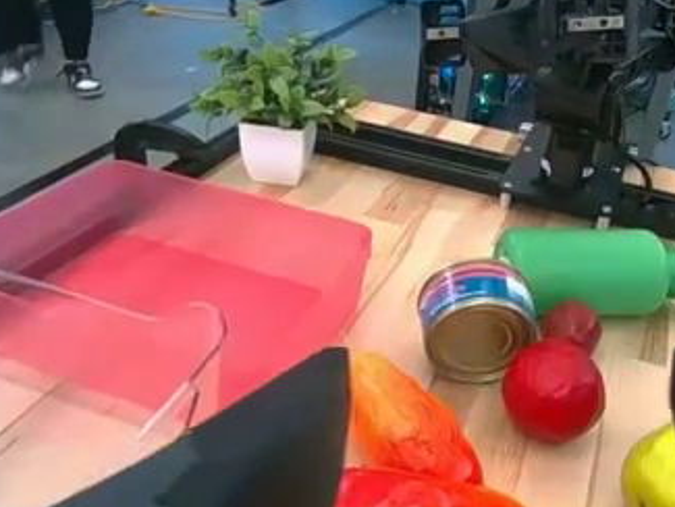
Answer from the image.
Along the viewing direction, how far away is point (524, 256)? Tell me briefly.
Point (524, 256) lies at roughly 51.2 centimetres from the camera.
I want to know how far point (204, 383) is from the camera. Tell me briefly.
Measured from the camera, point (204, 383) is 35.6 centimetres away.
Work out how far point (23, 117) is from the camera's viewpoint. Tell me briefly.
In this image, the depth of point (23, 117) is roughly 301.3 centimetres.
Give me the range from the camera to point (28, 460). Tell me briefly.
In camera coordinates, point (28, 460) has a depth of 43.1 centimetres.
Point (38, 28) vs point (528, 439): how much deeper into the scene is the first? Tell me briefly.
The difference in camera distance, point (38, 28) minus point (528, 439), is 328.2 centimetres.
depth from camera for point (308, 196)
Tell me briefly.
The z-distance from the camera to point (308, 196) is 71.3 centimetres.
